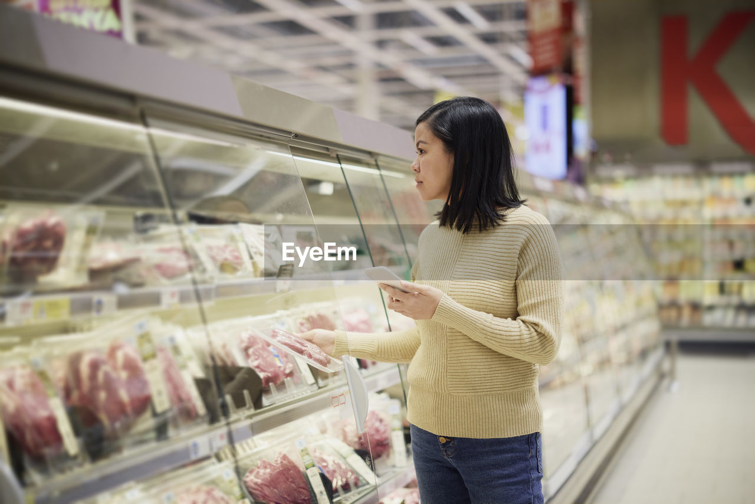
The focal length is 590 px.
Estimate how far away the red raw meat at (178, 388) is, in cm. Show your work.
Edge pixels: (164, 347), (184, 420)
Real size ≈ 19.7 cm
Size in the image = √((184 - 164)² + (420 - 347)²) = 76 px
Distance = focal length · real size / size in the image = 590 · 19.7 / 76 = 152.9 cm
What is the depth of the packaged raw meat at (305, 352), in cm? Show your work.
Edge pixels: (262, 329), (341, 370)
Real size ≈ 28.2 cm
Size in the image = √((341 - 262)² + (370 - 329)²) = 89 px
Distance = focal length · real size / size in the image = 590 · 28.2 / 89 = 186.9 cm
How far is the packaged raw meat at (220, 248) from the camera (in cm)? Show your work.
Edge pixels: (187, 229), (253, 274)
Real size ≈ 26.5 cm
Size in the image = √((253 - 187)² + (274 - 229)²) = 80 px
Distance = focal length · real size / size in the image = 590 · 26.5 / 80 = 195.4 cm
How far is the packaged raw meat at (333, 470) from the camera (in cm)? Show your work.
Edge pixels: (318, 448), (349, 491)
Real size ≈ 17.3 cm
Size in the image = √((349 - 318)² + (491 - 448)²) = 53 px
Distance = focal length · real size / size in the image = 590 · 17.3 / 53 = 192.6 cm
